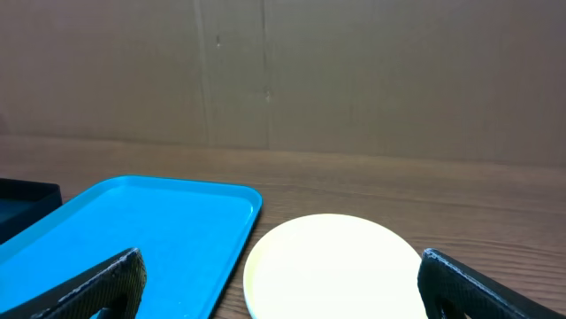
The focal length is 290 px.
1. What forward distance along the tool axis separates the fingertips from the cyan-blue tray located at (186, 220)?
0.265 m
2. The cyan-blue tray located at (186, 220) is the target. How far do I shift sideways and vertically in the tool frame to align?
Left: 0.138 m, down: 0.181 m
